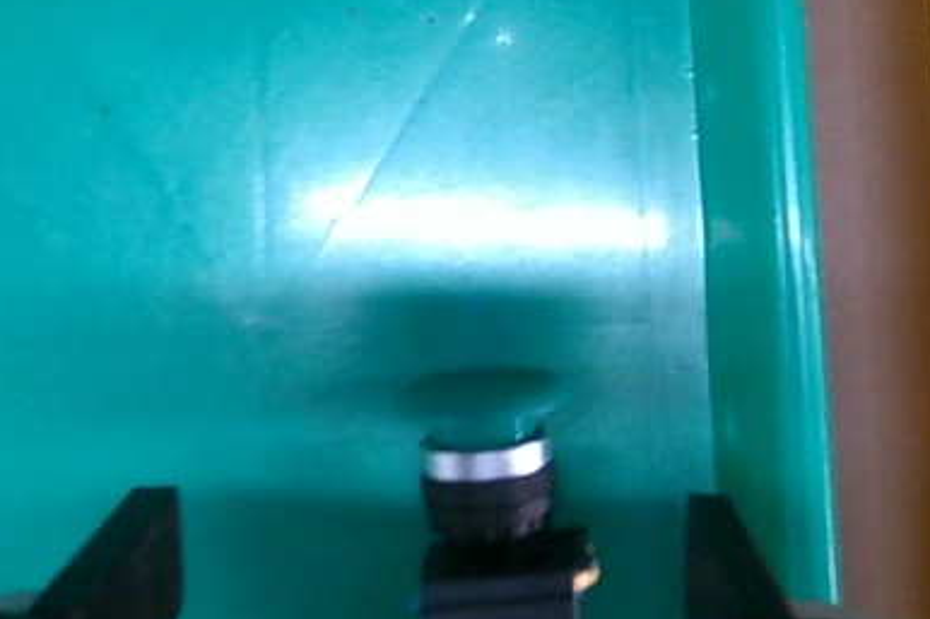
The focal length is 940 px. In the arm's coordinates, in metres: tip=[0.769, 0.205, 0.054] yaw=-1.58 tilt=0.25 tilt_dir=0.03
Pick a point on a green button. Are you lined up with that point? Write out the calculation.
Green button: at (499, 569)
Going straight down, the gripper lands at: (451, 490)
Error right in the image ~ 0.009 m
Error up in the image ~ -0.016 m
Image right, in the arm's axes = (cos(yaw), sin(yaw)) = (cos(-1.58), sin(-1.58)) = (-0.009, -1.000)
Image up, in the arm's axes = (-sin(yaw), cos(yaw)) = (1.000, -0.009)
Move = error right * image right + error up * image up = 0.009 * (-0.009, -1.000) + (-0.016) * (1.000, -0.009) = (-0.016, -0.009) m
New position = tip + move = (0.769, 0.205) + (-0.016, -0.009) = (0.753, 0.196) m
Length of the move = sqrt((-0.016)**2 + (-0.009)**2) = 0.018 m
Lined up (within 0.02 m)? 0.018 < 0.02, so yes
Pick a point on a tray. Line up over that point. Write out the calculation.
Tray: at (208, 83)
Going straight down, the gripper lands at: (451, 490)
Error right in the image ~ -0.061 m
Error up in the image ~ 0.093 m
Image right, in the arm's axes = (cos(yaw), sin(yaw)) = (cos(-1.58), sin(-1.58)) = (-0.009, -1.000)
Image up, in the arm's axes = (-sin(yaw), cos(yaw)) = (1.000, -0.009)
Move = error right * image right + error up * image up = -0.061 * (-0.009, -1.000) + 0.093 * (1.000, -0.009) = (0.094, 0.060) m
New position = tip + move = (0.769, 0.205) + (0.094, 0.060) = (0.863, 0.265) m
Length of the move = sqrt(0.094**2 + 0.060**2) = 0.112 m
Already lined up (within 0.02 m)? 0.112 >= 0.02, so no
